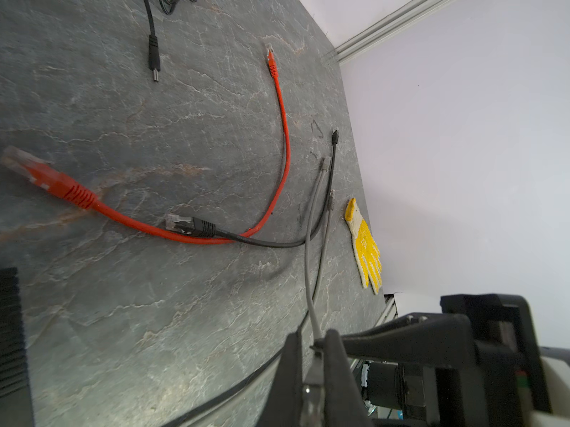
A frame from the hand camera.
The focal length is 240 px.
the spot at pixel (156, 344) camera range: 187 millimetres.
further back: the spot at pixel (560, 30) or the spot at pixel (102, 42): The spot at pixel (560, 30).
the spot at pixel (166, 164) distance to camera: 219 millimetres.
